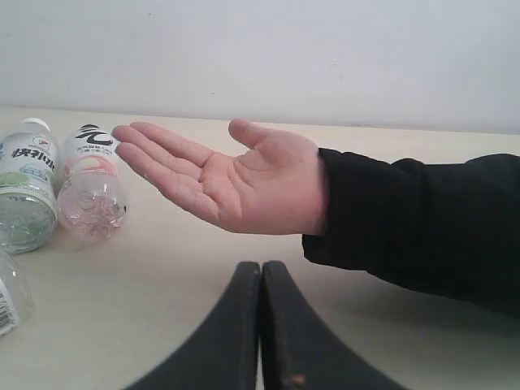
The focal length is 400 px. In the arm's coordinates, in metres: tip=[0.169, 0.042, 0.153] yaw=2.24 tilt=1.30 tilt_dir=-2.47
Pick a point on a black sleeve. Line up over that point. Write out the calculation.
Black sleeve: pixel (422, 223)
Spot straight below the gripper: below the image
Offset right in the image: about 0.103 m
Offset up in the image: about 0.112 m
Image right, in the arm's axes = (cos(yaw), sin(yaw)) = (cos(2.24), sin(2.24)) = (-0.620, 0.784)
Image up, in the arm's axes = (-sin(yaw), cos(yaw)) = (-0.784, -0.620)
Move = offset right * image right + offset up * image up = 0.103 * (-0.620, 0.784) + 0.112 * (-0.784, -0.620) = (-0.152, 0.011) m
Goal = tip + move = (0.169, 0.042) + (-0.152, 0.011) = (0.017, 0.053) m
Length of the move = sqrt((-0.152)^2 + 0.011^2) = 0.152 m
Lined up already (within 0.02 m)? 0.152 >= 0.02, so no
